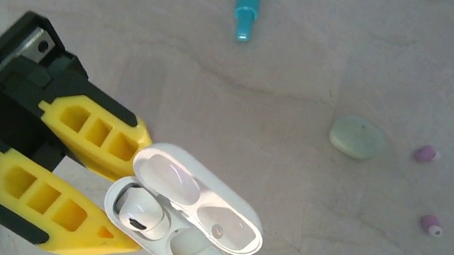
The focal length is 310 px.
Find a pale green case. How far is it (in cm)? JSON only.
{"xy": [357, 137], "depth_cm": 35.5}
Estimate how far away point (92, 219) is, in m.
0.124
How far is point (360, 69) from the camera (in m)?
0.404
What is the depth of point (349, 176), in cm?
37.1
